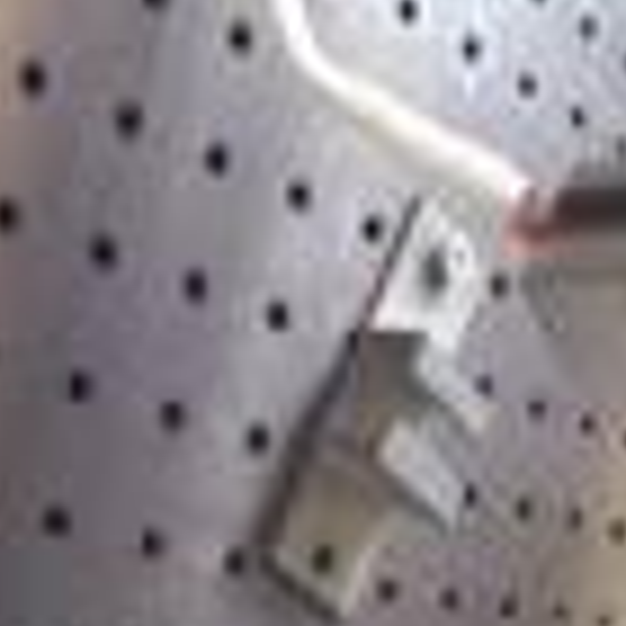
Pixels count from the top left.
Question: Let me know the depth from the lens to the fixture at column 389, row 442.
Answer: 23 centimeters

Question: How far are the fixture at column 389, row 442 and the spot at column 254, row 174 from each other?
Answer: 6 centimeters

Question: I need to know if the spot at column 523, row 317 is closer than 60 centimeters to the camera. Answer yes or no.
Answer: yes

